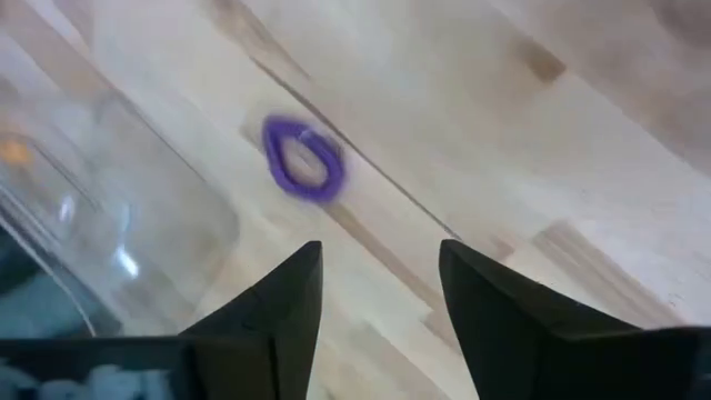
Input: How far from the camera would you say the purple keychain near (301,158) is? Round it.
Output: 21 centimeters
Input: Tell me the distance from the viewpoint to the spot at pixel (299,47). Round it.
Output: 18 centimeters
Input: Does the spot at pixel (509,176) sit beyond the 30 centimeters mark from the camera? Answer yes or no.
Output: no
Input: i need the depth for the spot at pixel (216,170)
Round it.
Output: 24 centimeters
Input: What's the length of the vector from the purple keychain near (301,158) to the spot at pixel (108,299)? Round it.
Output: 33 centimeters
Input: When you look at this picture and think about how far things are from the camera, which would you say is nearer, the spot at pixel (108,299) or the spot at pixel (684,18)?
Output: the spot at pixel (684,18)
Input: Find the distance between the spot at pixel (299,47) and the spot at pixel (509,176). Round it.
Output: 12 centimeters
